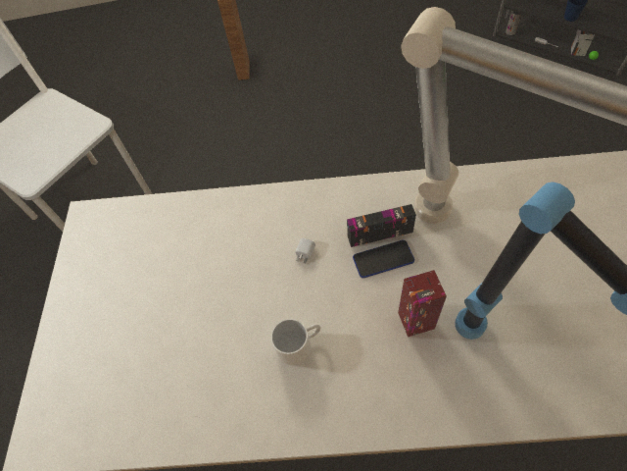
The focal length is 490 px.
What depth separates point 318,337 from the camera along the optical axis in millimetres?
1237

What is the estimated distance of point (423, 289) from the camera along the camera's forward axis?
1070 millimetres

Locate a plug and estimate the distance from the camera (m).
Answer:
(305, 249), 1.335 m

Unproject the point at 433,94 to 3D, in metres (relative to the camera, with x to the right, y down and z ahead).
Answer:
(0.255, -0.299, 1.047)

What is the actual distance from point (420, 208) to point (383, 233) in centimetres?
13.3

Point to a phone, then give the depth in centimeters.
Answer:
(383, 258), 133.0 centimeters

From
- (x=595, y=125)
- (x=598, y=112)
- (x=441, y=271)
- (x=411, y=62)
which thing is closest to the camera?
(x=598, y=112)

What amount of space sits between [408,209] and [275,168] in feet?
3.737

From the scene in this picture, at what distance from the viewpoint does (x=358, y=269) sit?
131.9cm

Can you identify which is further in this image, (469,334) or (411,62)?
(469,334)

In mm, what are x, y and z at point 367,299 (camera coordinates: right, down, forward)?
(141, 167, 1280)

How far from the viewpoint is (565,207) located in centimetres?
74.1

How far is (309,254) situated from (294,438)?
46.2 centimetres

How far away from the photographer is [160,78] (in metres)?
2.739

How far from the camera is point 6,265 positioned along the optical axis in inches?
85.14

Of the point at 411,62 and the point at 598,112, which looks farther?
the point at 411,62

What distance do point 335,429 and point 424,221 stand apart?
1.997 ft

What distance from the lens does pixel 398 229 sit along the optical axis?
134.0 centimetres

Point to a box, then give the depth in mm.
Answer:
[381,225], 1303 mm

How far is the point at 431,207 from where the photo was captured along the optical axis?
1356 millimetres
